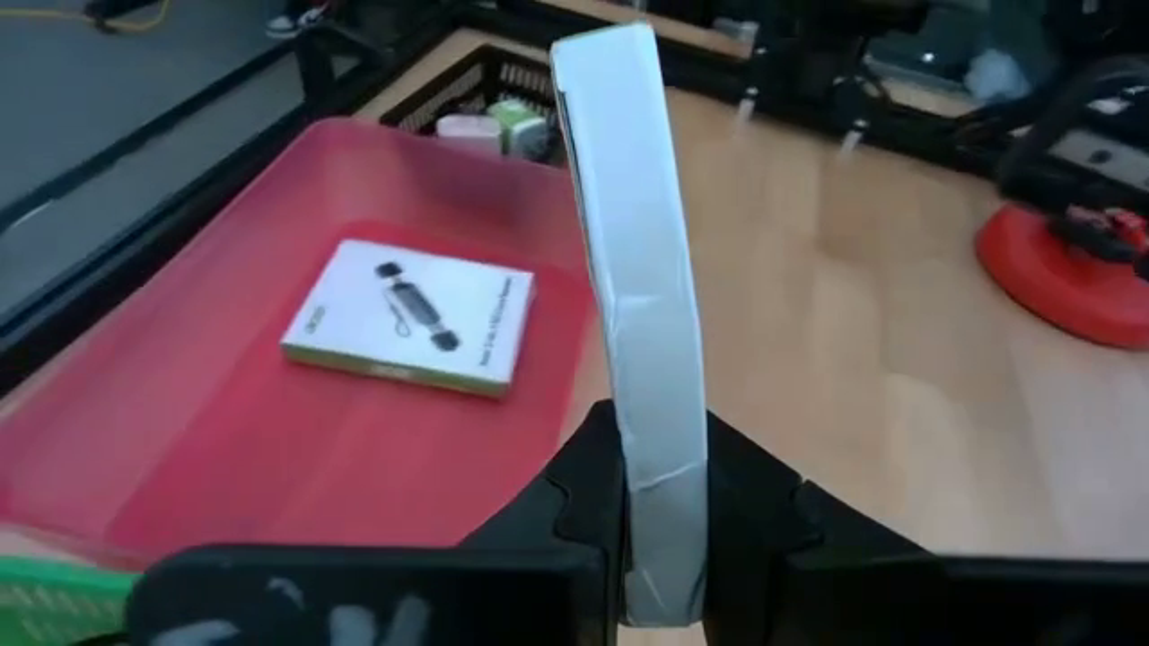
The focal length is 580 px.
is a 70 mm opening between the fingers too small for the box at column 413, row 314? (yes/no)
=> yes
Horizontal position check: is the green basket at column 61, row 600 right or left of the box at column 413, row 314 in the image?
=> left
Toward the green basket at column 61, row 600: does the box at column 413, row 314 go closer to the camera or farther from the camera?
=> closer
can you tell me if the green basket at column 61, row 600 is down or up from the box at column 413, row 314 in the picture?
=> down
